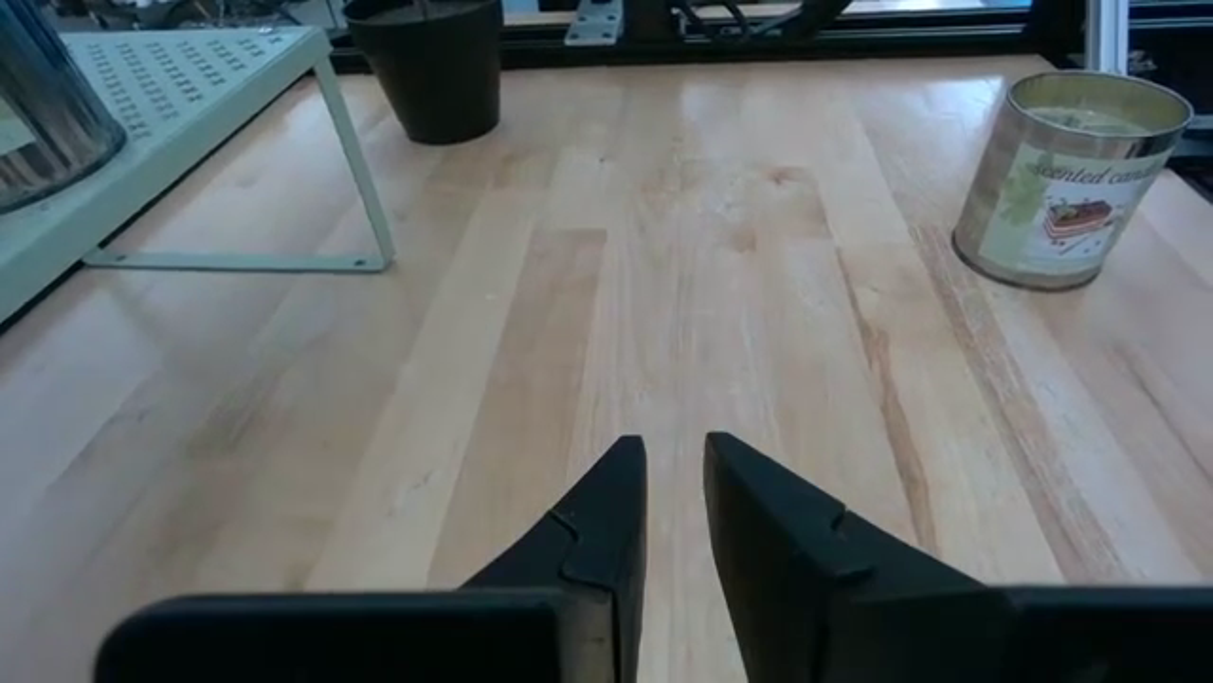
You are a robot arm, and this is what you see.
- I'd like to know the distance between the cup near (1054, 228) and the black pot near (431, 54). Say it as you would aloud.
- forty-one centimetres
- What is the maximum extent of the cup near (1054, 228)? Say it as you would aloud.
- twelve centimetres
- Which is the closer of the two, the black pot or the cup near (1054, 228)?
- the cup
